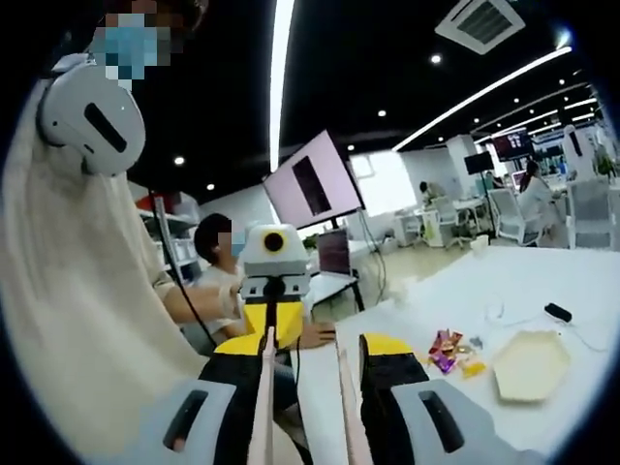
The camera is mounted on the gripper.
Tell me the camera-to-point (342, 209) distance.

roughly 85.8 cm

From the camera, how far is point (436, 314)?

roughly 54.5 cm

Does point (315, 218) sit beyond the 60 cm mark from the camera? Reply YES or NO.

YES

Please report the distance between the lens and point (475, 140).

roughly 419.9 cm

